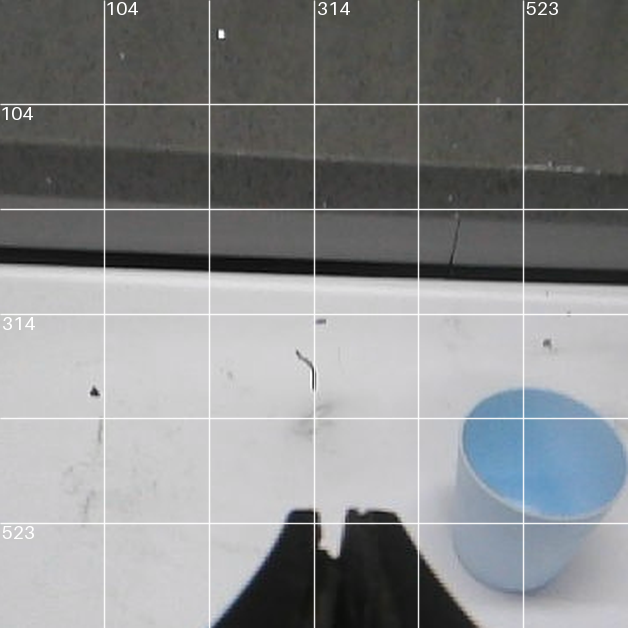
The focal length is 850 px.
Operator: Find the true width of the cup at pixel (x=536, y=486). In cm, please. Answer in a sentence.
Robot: The cup at pixel (x=536, y=486) is approximately 7.0 cm in width.
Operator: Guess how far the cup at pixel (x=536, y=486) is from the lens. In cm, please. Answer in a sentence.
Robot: Measured from the camera, the cup at pixel (x=536, y=486) is 44.9 cm away.
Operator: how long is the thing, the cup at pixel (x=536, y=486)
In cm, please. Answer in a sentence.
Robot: The length of the cup at pixel (x=536, y=486) is about 10.0 cm.
